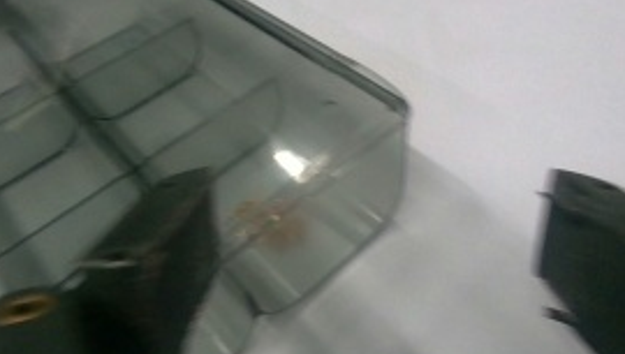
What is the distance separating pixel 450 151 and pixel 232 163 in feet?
0.267

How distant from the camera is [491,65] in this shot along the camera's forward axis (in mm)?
211

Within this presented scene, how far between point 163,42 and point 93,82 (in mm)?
36

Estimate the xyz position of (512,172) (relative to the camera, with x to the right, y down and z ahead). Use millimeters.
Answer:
(70, -2, 174)

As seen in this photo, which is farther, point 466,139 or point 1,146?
point 1,146

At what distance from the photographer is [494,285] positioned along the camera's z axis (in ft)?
0.487

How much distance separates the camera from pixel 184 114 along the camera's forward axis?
0.700ft

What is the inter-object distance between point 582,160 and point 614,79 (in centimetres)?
4.9

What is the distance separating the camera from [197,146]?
199mm

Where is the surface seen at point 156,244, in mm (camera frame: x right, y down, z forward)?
(-22, 10, 72)

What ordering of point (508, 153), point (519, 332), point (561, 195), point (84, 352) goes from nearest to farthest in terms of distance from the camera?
point (84, 352)
point (561, 195)
point (519, 332)
point (508, 153)

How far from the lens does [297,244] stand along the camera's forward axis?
0.541ft

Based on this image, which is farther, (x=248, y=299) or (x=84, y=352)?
(x=248, y=299)

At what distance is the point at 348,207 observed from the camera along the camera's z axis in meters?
0.169

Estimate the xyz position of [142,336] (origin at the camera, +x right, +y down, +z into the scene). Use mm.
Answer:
(-23, 21, 68)

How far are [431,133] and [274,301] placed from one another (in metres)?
0.088

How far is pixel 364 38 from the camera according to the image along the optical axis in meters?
0.234

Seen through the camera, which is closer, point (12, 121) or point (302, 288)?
point (302, 288)

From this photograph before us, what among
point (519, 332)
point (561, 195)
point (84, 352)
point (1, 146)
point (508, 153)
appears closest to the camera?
point (84, 352)

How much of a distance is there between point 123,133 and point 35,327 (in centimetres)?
15.9

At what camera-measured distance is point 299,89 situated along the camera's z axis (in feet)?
0.574

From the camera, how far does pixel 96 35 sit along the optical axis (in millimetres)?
260

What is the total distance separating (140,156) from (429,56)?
0.129m
